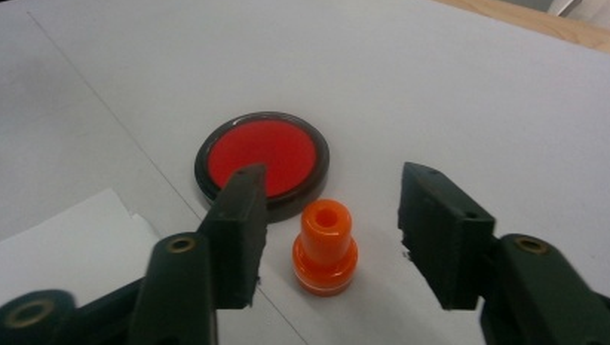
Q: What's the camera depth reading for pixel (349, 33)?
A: 0.274 m
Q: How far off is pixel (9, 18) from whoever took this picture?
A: 0.315 m
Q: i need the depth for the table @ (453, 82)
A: 0.223 m
